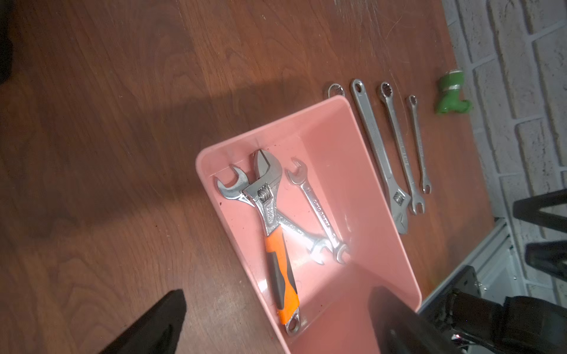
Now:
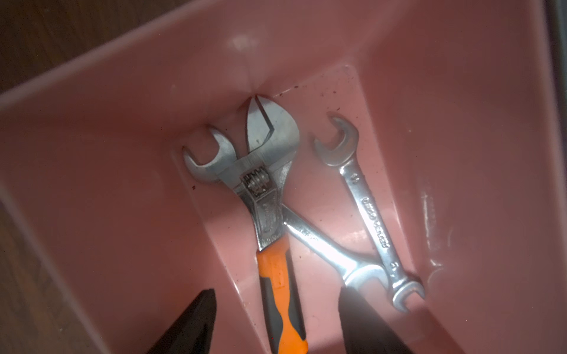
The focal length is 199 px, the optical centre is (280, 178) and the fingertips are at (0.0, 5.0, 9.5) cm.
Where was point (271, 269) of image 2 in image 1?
[276, 245]
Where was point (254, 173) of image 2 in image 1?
[262, 189]
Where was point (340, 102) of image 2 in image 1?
[296, 152]
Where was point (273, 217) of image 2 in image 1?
[272, 215]
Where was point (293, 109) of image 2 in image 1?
[276, 156]
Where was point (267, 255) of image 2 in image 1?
[272, 238]
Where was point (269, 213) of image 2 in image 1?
[270, 212]
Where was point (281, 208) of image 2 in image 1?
[275, 209]
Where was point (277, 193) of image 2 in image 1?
[273, 200]
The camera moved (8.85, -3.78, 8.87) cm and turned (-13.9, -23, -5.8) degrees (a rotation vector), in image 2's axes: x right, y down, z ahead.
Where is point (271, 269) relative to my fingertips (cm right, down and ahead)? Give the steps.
Same point in image 1: (276, 245)
Lens distortion: small
Corrected for the turn = (276, 245) rotated by (13.9, 23, 5.8) degrees = (353, 200)
Disparity in x = 353 - 271 = 82 px
Pixels from centre = 353 - 280 = 73 px
Depth = (focal length * move right - pixels from centre * move ahead) / disparity = (199 * 8.85 - 73 * 8.87) / 82 = (1761.15 - 647.51) / 82 = 1113.64 / 82 = 13.6 cm
Right of the camera: about -0.6 cm
Down from the camera: about 5.7 cm
Offset = (right, down, depth) - fingertips = (-0.6, 5.7, 13.6) - (0.0, 5.0, 9.5) = (-0.6, 0.7, 4.1) cm
Between the fingers? no
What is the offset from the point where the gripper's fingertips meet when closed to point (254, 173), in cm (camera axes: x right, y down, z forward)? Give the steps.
Same point in image 1: (262, 189)
Lens distortion: small
Corrected for the turn = (262, 189) rotated by (13.9, 23, 5.8) degrees = (346, 141)
Disparity in x = 346 - 254 = 92 px
Pixels from centre = 346 - 280 = 66 px
Depth = (focal length * move right - pixels from centre * move ahead) / disparity = (199 * 8.85 - 66 * 8.87) / 92 = (1761.15 - 585.42) / 92 = 1175.73 / 92 = 12.8 cm
Right of the camera = (x - centre x) * depth / focal length = (254 - 280) * 12.8 / 199 = -1.7 cm
Down from the camera = (y - centre y) * depth / focal length = (173 - 178) * 12.8 / 199 = -0.3 cm
Offset = (right, down, depth) - fingertips = (-1.7, -0.3, 12.8) - (0.0, 5.0, 9.5) = (-1.7, -5.3, 3.3) cm
Between the fingers? no
